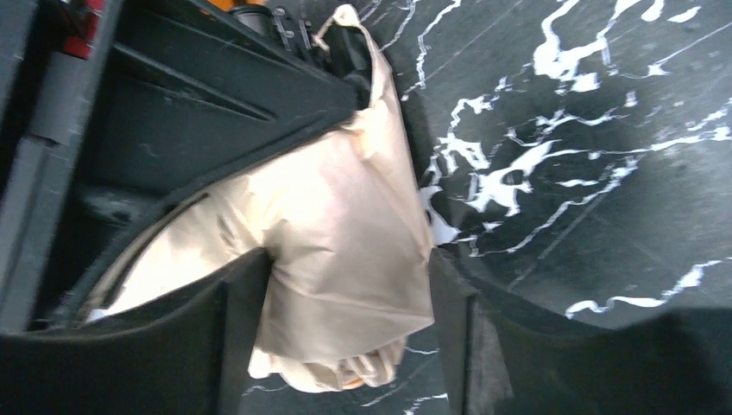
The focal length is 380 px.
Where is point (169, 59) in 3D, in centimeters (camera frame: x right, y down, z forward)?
(-5.9, -4.6, 11.2)

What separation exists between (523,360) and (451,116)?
11.7 centimetres

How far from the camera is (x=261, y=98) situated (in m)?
0.125

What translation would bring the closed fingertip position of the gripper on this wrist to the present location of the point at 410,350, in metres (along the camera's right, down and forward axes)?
(0.031, 0.056, 0.049)

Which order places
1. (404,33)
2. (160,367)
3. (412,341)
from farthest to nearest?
(412,341) → (404,33) → (160,367)

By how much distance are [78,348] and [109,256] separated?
0.052m

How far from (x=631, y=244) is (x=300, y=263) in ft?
0.395

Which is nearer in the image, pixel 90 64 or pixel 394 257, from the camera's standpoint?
pixel 90 64

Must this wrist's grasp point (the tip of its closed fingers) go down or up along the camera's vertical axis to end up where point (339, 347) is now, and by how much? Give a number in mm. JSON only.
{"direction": "down", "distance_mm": 32}

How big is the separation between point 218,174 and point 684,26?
151 millimetres

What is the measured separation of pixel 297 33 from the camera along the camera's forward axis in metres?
0.156

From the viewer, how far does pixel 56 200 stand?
0.283ft

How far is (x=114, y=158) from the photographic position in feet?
0.340

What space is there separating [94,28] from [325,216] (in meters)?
0.089

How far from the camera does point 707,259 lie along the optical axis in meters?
0.126

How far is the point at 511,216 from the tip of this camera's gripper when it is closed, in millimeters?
70

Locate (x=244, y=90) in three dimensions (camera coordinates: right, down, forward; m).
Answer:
(-0.040, -0.040, 0.123)

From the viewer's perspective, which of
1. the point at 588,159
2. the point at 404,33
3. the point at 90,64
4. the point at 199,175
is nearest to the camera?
the point at 90,64

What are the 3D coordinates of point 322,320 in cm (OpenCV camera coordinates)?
(-1.6, 3.9, 13.5)

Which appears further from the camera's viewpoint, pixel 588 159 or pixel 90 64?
pixel 588 159

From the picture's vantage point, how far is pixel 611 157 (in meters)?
0.133

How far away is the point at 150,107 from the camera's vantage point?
0.109m

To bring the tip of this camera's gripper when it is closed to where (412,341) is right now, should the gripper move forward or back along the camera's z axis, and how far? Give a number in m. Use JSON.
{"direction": "forward", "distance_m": 0.047}

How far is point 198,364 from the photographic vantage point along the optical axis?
84 millimetres

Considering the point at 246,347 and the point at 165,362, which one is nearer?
the point at 165,362

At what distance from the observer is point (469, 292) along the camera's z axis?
0.095 metres
